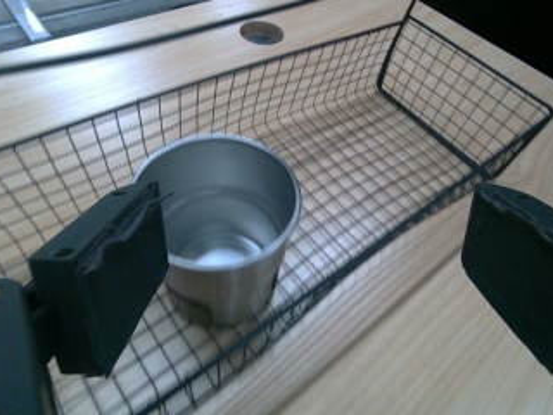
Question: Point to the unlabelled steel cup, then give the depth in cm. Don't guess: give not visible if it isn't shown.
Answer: (223, 225), 24.9 cm

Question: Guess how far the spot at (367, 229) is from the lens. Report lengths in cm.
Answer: 27.3 cm

